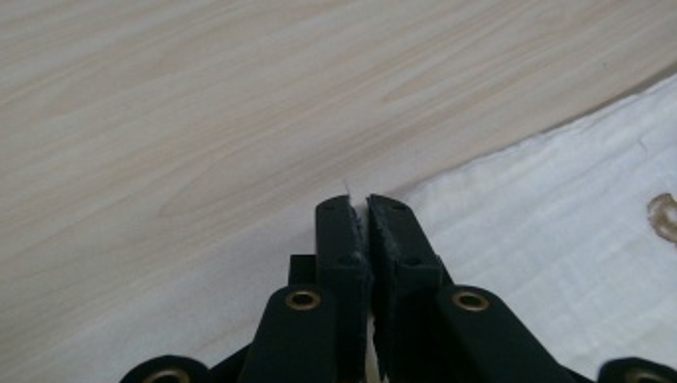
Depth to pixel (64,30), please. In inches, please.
7.5 inches.
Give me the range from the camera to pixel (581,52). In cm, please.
20.2 centimeters.
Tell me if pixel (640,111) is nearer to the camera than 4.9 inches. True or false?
False.
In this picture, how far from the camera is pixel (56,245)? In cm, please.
14.2 centimeters.
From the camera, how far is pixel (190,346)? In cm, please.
12.9 centimeters.
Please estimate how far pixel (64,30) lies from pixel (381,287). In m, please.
0.194 meters.
